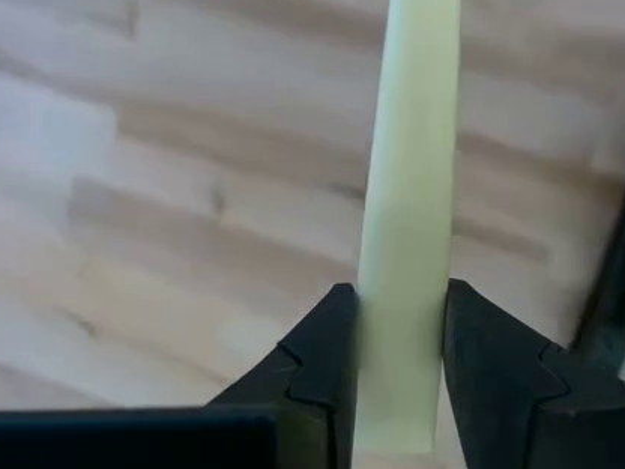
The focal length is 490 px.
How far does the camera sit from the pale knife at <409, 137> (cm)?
9.8cm

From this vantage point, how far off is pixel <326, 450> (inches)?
2.5in

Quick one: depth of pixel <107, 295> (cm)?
31.6cm

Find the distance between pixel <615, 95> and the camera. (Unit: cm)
22.2cm

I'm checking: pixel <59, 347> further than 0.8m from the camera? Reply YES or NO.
NO

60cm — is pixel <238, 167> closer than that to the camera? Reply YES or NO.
YES

